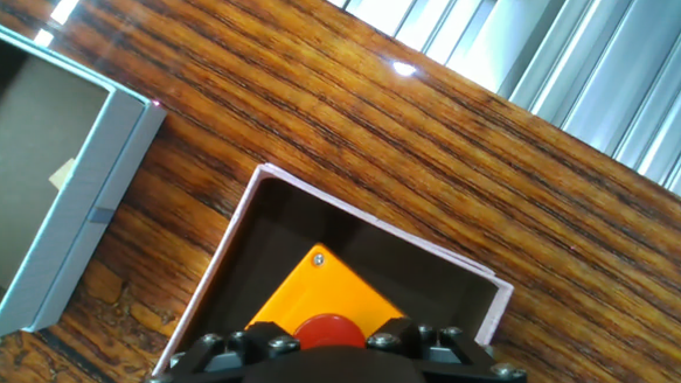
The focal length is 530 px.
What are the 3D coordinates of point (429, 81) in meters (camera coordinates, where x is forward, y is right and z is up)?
(0.354, 0.060, 0.074)

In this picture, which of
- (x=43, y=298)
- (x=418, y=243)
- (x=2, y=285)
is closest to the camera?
(x=418, y=243)

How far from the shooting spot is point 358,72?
0.35 meters

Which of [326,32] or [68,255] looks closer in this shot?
[68,255]

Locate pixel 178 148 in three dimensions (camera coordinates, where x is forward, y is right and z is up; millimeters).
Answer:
(352, -108, 28)

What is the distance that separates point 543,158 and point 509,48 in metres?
0.08

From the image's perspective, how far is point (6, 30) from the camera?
313mm

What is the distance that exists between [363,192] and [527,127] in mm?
117

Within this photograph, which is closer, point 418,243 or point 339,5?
point 418,243

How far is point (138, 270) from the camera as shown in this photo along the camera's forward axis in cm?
34.9

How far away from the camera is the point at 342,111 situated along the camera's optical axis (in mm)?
353

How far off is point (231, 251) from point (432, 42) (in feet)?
0.63

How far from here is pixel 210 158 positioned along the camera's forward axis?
1.155 ft

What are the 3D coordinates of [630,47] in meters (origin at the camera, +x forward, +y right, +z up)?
(0.357, 0.196, 0.098)

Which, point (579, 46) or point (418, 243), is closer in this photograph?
point (418, 243)

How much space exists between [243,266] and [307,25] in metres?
0.17

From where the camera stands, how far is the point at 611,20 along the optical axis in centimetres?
35.8

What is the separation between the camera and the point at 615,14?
1.174 feet

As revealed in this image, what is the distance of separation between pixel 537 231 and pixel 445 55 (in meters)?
0.13

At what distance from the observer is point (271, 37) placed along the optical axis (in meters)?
0.36

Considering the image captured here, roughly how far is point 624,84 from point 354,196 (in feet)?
0.65

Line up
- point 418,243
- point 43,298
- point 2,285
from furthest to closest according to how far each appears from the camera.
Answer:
point 2,285, point 43,298, point 418,243

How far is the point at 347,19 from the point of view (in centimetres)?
35.6
